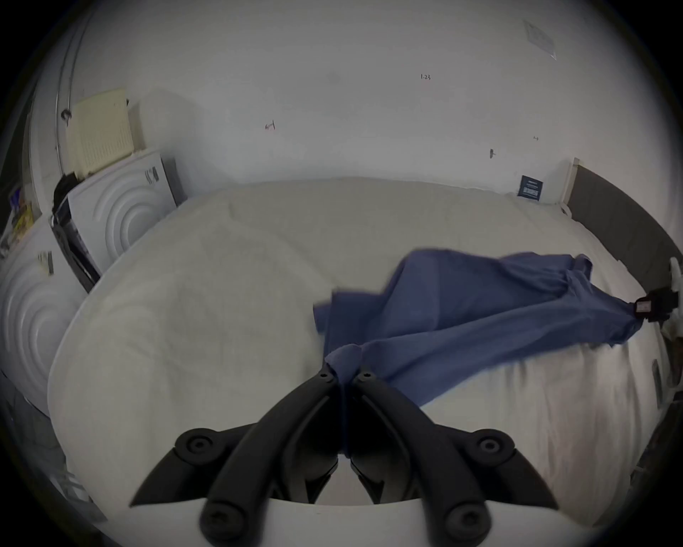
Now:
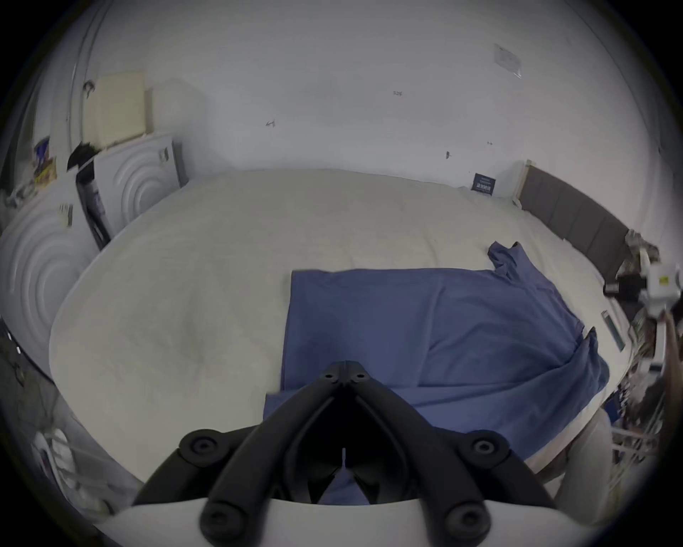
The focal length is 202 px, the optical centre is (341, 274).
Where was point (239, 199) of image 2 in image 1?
[224, 236]
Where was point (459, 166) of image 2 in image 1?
[503, 167]
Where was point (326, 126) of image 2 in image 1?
[340, 123]
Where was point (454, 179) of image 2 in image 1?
[498, 184]
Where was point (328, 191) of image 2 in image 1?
[349, 217]
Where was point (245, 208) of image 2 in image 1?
[226, 256]
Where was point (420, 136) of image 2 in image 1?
[458, 131]
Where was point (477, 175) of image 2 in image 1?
[524, 178]
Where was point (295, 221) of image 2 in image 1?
[295, 290]
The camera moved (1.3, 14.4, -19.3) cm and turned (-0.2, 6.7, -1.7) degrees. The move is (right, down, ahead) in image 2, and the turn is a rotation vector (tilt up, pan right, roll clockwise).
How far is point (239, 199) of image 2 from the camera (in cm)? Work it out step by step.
Same point in image 1: (224, 236)
Lens distortion: too large to triangulate
Estimated depth ≈ 57.0 cm
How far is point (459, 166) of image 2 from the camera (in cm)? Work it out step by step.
Same point in image 1: (503, 167)
Lens distortion: too large to triangulate
Estimated depth ≈ 94.8 cm
